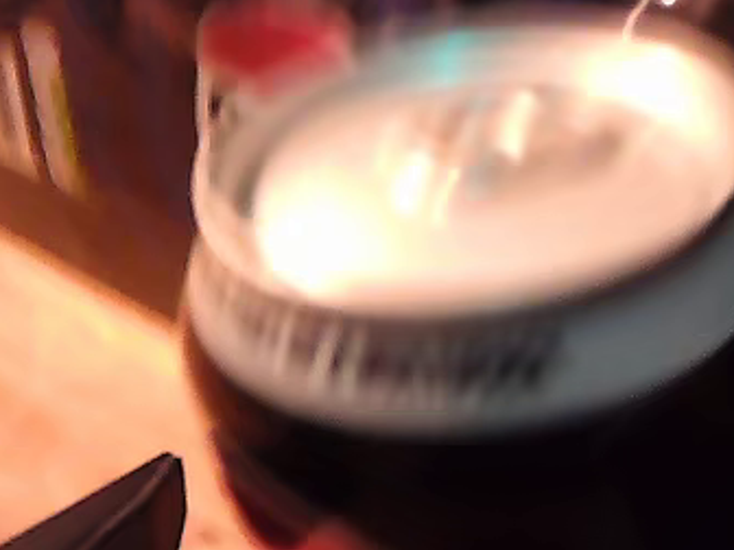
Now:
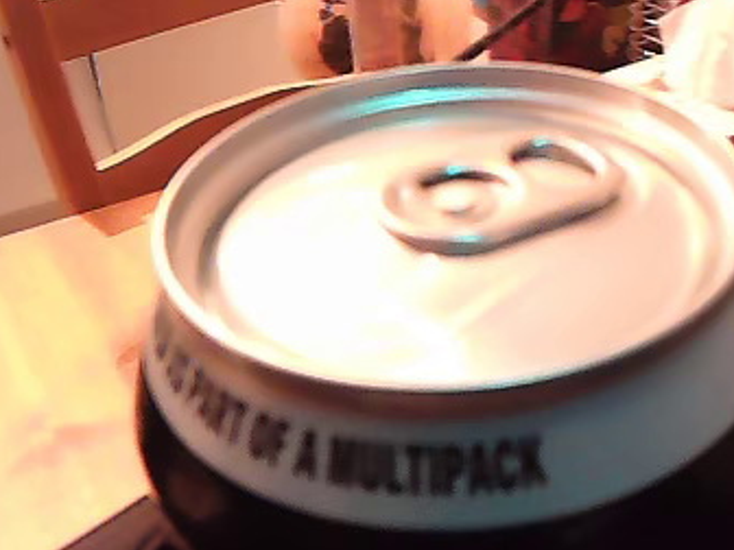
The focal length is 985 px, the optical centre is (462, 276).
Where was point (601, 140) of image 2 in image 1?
moved
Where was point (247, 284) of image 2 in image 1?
moved
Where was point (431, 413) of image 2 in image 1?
moved
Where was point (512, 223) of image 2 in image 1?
moved
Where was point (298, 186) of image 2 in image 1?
moved
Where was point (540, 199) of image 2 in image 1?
moved
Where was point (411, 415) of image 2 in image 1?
moved
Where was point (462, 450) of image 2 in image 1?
moved
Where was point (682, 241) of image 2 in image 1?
moved
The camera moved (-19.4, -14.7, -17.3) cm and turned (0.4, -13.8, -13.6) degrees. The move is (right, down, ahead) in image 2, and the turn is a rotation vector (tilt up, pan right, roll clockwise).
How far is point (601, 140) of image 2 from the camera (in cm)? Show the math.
Same point in image 1: it moved, so can't triangulate
Depth by eye ≈ 9.7 cm
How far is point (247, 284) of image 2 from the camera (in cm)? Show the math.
Same point in image 1: it moved, so can't triangulate
Depth by eye ≈ 8.3 cm
